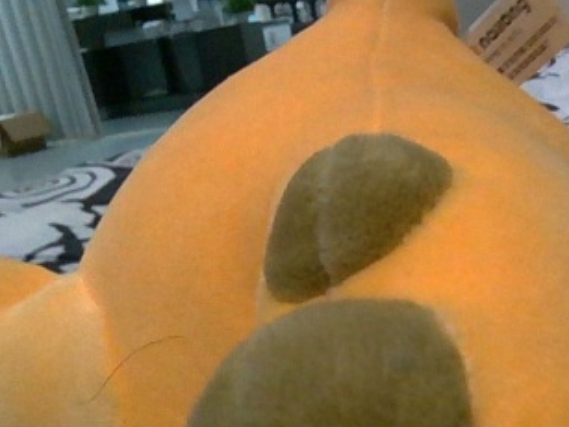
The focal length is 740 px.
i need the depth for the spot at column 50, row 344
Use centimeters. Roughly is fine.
13 centimeters
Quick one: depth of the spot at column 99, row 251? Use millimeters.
135 millimeters
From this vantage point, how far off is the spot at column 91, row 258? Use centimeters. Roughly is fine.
14 centimeters
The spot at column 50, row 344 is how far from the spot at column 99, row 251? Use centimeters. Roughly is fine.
2 centimeters
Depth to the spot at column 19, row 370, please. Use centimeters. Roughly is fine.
13 centimeters
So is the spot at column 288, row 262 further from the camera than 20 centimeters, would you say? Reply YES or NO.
NO
